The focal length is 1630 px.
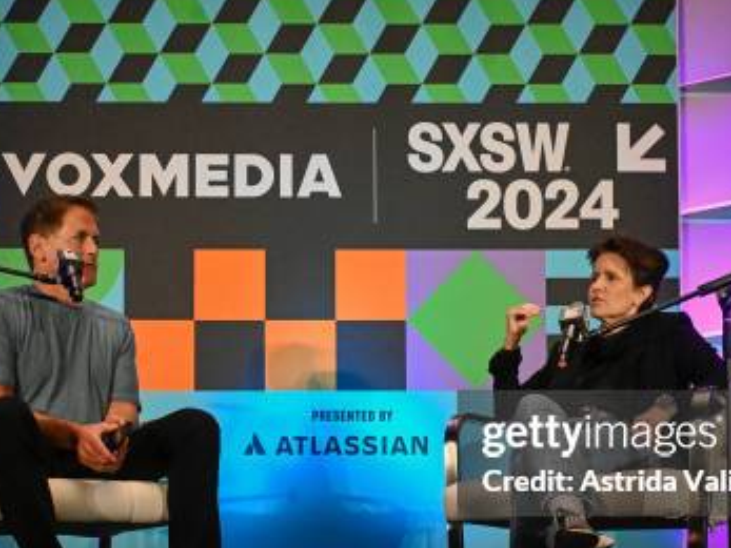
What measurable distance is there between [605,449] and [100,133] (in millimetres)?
2258

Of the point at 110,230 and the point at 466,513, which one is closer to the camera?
the point at 466,513

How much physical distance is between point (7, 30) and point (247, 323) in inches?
49.0

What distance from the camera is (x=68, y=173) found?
530cm

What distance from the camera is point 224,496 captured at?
5.21 metres

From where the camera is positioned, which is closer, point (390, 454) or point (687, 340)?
point (687, 340)

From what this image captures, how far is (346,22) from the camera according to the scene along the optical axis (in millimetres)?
5414

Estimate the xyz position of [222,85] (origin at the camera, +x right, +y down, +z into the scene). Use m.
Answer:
(-0.47, -0.62, 5.38)

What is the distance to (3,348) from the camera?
3.98 meters

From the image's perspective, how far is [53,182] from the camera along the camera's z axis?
5286 millimetres

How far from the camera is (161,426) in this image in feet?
12.9

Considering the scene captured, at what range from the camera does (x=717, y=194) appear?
539 cm

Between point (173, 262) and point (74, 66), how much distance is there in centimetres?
73

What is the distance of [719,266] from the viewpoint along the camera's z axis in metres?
5.36

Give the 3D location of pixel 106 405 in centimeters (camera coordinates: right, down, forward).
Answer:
(-67, 34, 416)

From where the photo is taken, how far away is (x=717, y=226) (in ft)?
17.7

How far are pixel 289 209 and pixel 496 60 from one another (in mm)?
850

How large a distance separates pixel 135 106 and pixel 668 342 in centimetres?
210

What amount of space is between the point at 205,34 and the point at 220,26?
0.19 feet

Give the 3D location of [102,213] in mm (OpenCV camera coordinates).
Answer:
(-857, -195, 5286)

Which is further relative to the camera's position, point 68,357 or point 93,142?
point 93,142
